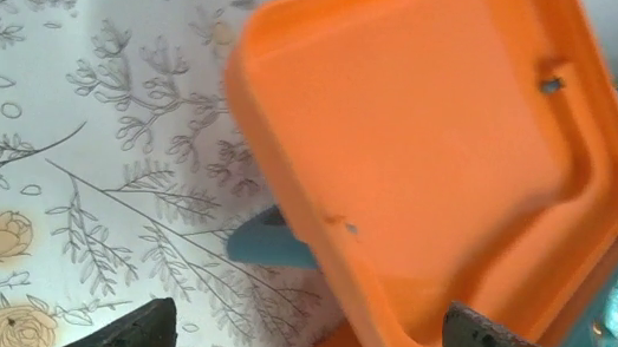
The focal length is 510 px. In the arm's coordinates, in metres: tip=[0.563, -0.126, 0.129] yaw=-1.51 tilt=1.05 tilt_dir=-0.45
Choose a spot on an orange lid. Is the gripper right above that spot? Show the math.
Orange lid: pixel (422, 95)
Where the gripper would land: (155, 282)
Offset right in the picture ≈ 0.089 m
Offset up in the picture ≈ 0.085 m
Picture right, in the arm's axes = (cos(yaw), sin(yaw)) = (cos(-1.51), sin(-1.51)) = (0.061, -0.998)
Picture up, in the arm's axes = (-sin(yaw), cos(yaw)) = (0.998, 0.061)
Move = offset right × picture right + offset up × picture up = 0.089 × (0.061, -0.998) + 0.085 × (0.998, 0.061) = (0.090, -0.084) m
New position = tip + move = (0.563, -0.126) + (0.090, -0.084) = (0.653, -0.210) m
Length of the move = √(0.090² + (-0.084)²) = 0.123 m
Lined up (within 0.02 m)? 0.123 ≥ 0.02, so no
